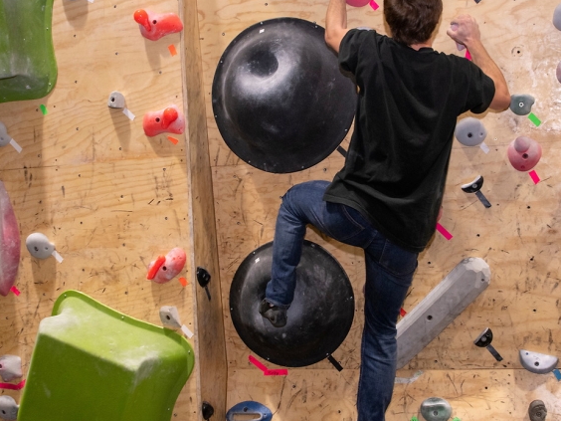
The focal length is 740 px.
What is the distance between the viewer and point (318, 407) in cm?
323

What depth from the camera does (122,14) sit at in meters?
2.99

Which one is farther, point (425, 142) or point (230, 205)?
point (230, 205)

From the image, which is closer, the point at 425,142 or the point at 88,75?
the point at 425,142

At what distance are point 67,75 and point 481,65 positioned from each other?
165cm

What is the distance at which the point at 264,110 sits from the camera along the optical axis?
2941mm

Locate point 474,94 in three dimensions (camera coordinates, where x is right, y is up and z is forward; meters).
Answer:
(0.65, 0.39, 2.44)

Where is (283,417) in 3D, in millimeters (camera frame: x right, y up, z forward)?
(17, -901, 3252)

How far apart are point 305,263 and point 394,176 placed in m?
0.74

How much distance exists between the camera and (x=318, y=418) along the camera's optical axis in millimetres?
3221

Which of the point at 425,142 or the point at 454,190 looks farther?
the point at 454,190

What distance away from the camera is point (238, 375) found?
3.31m

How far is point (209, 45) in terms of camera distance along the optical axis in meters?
3.21

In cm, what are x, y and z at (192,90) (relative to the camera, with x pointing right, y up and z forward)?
(-35, 49, 303)

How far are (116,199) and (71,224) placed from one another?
0.23 m

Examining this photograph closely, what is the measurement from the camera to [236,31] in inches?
125

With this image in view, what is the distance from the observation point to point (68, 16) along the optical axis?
10.1 feet

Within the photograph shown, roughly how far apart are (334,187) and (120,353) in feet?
3.38

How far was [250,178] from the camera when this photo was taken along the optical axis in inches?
126

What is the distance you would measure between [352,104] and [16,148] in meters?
1.41

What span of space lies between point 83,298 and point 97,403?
47 cm
